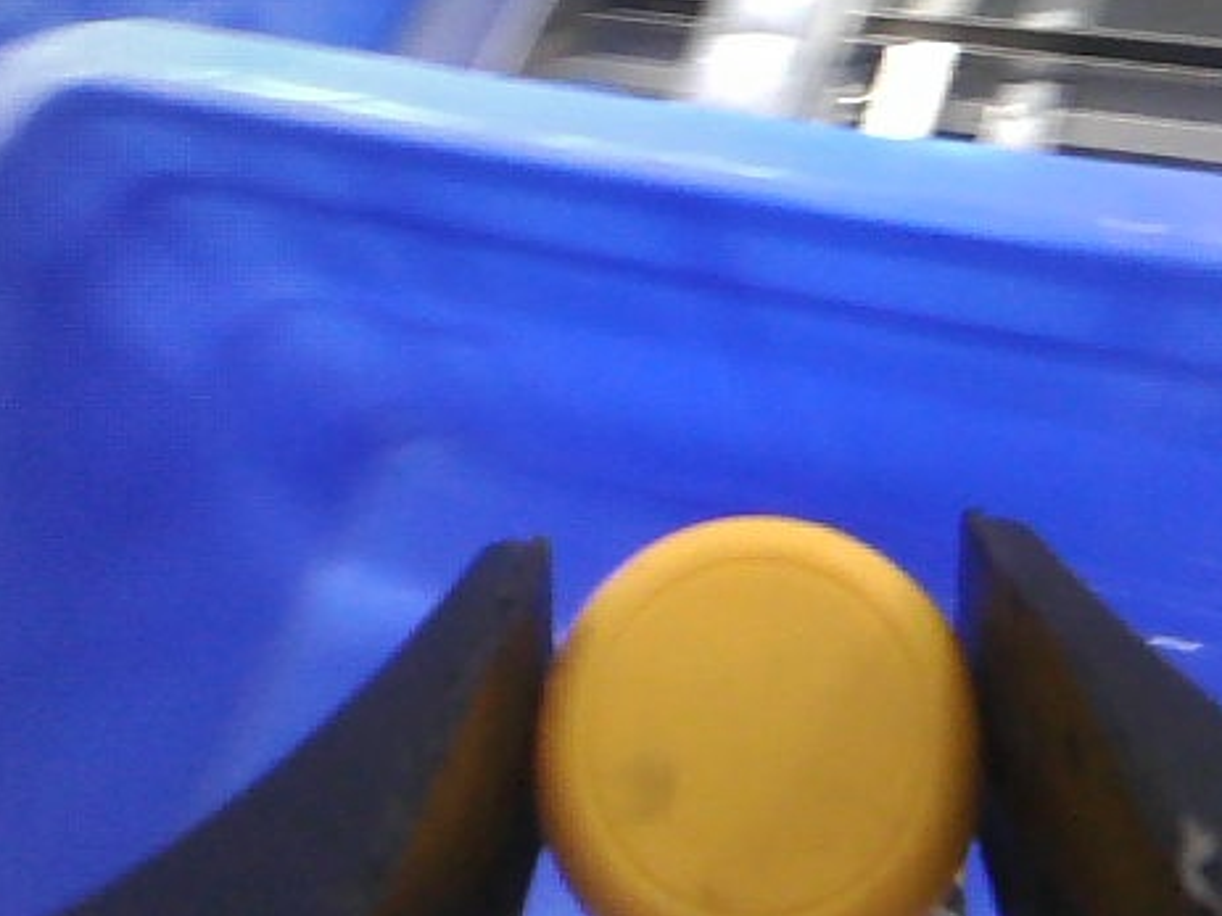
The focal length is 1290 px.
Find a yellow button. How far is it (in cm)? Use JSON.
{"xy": [758, 737], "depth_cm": 9.2}
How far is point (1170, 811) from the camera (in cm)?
7.1
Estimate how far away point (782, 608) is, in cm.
9.8
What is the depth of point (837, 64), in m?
0.40
